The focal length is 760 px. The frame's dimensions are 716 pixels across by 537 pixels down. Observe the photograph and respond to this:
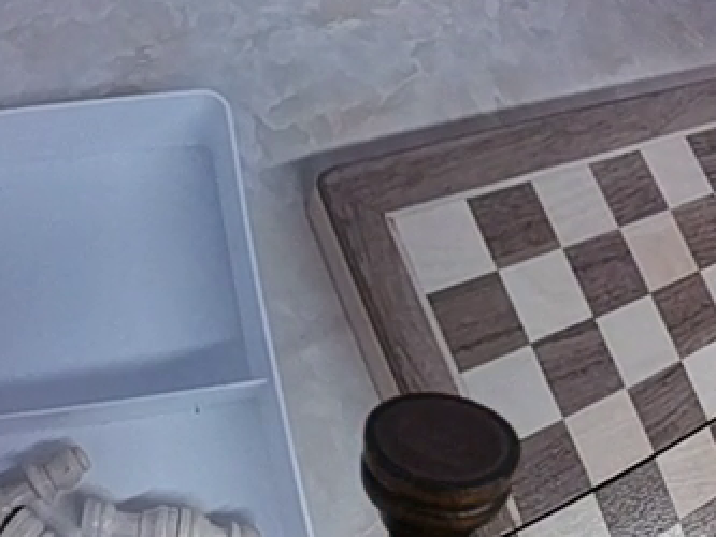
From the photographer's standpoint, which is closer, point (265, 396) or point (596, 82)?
point (265, 396)

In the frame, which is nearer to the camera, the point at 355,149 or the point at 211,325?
the point at 211,325

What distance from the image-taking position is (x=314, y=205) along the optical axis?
282 mm

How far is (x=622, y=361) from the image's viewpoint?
278mm

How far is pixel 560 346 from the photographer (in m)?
0.27

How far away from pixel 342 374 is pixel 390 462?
20.2cm

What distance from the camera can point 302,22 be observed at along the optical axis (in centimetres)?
32.2

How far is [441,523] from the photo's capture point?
0.08 m

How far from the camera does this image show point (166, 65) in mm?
299

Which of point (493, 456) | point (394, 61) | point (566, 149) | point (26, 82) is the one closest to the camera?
point (493, 456)

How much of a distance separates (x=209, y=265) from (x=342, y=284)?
0.05m

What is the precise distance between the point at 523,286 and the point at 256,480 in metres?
0.12

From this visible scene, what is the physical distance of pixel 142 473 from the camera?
0.24 metres

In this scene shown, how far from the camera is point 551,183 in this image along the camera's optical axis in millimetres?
297

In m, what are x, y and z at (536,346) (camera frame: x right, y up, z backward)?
(0.065, -0.029, -0.272)

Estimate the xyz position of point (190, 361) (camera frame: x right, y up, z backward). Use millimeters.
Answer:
(-59, -33, -263)

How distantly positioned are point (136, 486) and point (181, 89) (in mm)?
156

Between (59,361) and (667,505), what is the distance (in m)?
0.23

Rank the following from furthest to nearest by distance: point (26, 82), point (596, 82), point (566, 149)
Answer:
1. point (596, 82)
2. point (566, 149)
3. point (26, 82)

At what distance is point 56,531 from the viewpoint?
8.96 inches

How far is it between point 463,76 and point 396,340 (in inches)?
5.46

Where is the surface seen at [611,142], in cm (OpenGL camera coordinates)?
(10.9, 5.4, -31.2)

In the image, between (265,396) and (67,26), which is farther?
(67,26)
